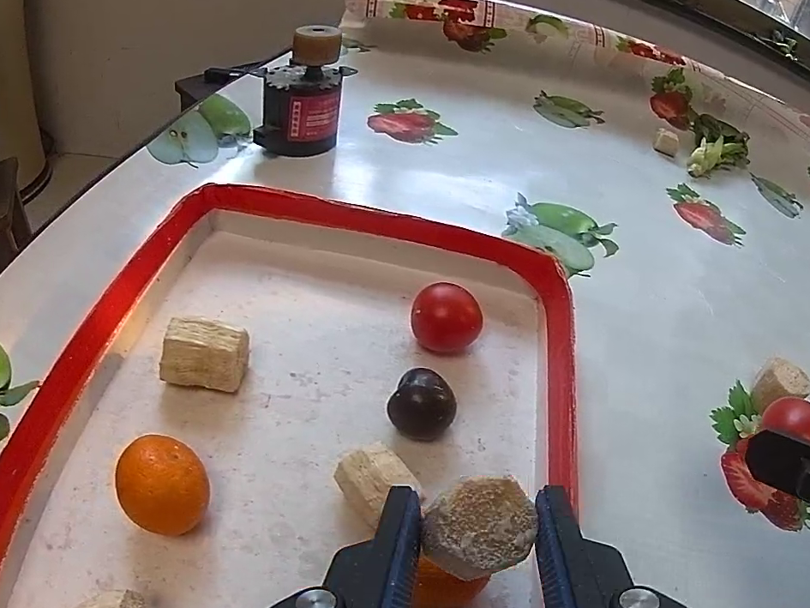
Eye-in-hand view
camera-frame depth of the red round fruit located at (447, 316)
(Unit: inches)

9.1

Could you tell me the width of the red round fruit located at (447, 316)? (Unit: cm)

3.2

